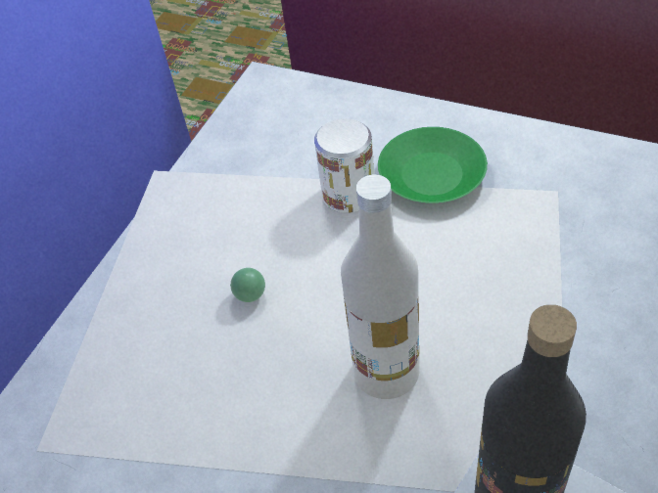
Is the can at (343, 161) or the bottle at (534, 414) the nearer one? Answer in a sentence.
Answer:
The closer one is the bottle.
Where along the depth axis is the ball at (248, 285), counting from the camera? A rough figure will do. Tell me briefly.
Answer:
Estimated at 97 centimeters.
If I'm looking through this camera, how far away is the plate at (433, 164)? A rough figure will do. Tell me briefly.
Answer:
112 centimeters from the camera.
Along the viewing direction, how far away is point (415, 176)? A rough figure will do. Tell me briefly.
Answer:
111 centimeters.
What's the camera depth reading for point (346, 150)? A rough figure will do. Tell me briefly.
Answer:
101 centimeters from the camera.
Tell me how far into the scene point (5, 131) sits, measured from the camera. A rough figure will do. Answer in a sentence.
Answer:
The depth is 111 centimeters.
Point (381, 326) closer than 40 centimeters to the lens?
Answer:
No.
